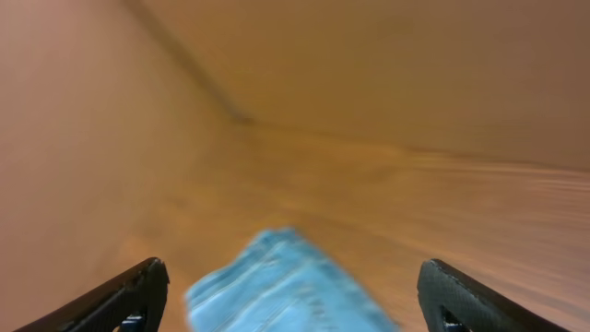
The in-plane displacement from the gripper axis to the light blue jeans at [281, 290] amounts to 1.5 centimetres to the left and 24.1 centimetres down.
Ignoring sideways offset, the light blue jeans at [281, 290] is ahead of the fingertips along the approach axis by 21.5 centimetres.
